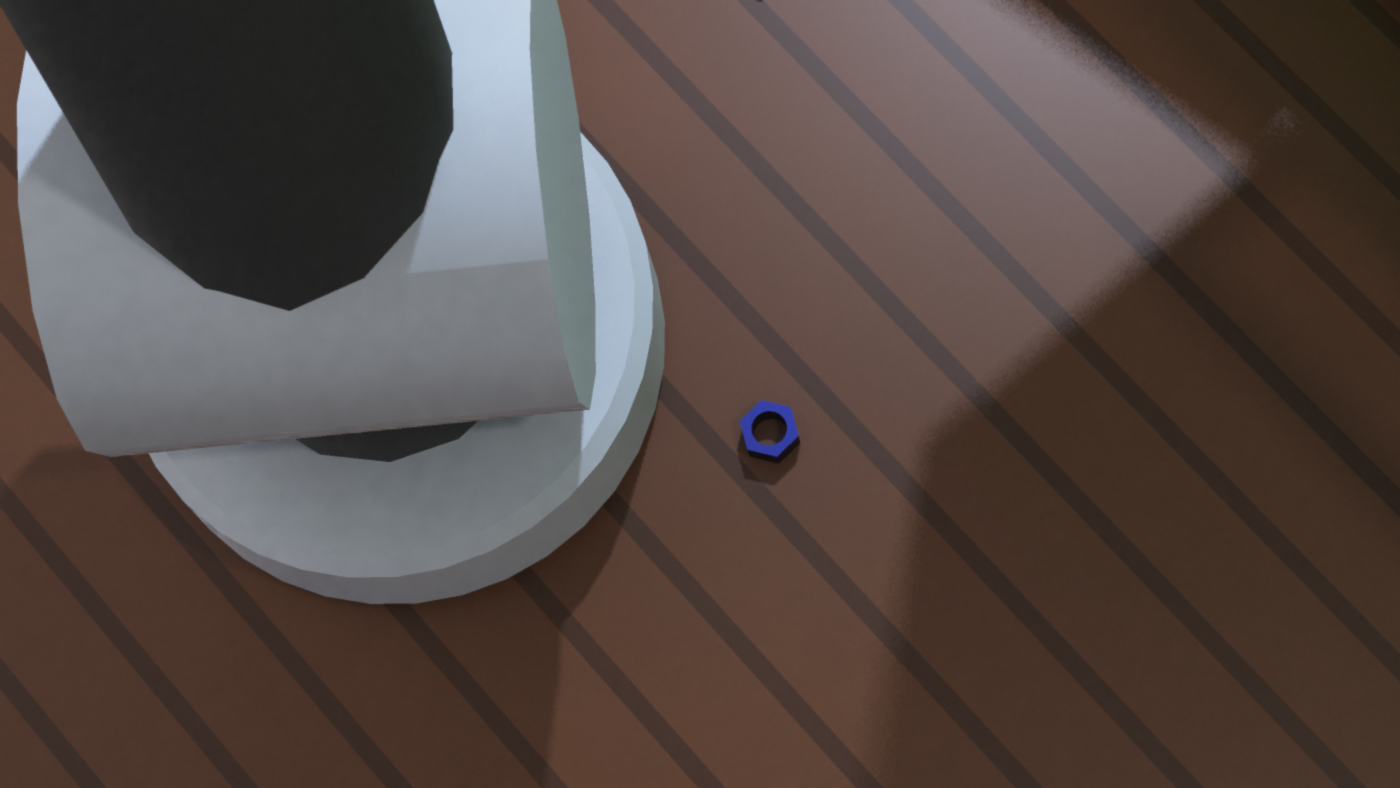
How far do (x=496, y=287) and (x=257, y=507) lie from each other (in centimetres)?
12.7

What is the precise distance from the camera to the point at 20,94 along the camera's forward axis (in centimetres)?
69.1

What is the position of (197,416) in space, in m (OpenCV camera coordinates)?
(-0.106, 0.005, 0.706)

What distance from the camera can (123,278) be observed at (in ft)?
2.24

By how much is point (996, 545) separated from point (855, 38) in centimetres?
13.6

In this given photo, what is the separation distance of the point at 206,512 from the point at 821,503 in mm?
147

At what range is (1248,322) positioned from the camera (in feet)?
2.65

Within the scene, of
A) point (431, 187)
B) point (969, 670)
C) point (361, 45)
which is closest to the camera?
point (361, 45)

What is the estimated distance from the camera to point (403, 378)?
0.70 metres

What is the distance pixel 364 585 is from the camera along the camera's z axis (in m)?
0.79

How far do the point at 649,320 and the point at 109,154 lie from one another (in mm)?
185

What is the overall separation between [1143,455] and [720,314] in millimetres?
109

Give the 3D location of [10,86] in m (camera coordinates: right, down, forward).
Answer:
(-0.177, -0.079, 0.858)

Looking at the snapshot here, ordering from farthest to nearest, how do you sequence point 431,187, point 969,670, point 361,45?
1. point 969,670
2. point 431,187
3. point 361,45

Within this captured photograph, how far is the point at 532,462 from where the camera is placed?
0.78 metres

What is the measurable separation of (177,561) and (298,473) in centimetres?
5.2

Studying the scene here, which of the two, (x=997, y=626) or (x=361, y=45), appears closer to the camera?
(x=361, y=45)

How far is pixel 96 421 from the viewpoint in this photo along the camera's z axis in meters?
0.71

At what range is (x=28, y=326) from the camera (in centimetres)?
83.8

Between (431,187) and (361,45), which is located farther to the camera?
(431,187)

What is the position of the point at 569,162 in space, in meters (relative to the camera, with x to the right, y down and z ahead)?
(-0.029, -0.051, 0.739)

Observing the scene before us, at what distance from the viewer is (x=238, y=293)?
2.236ft
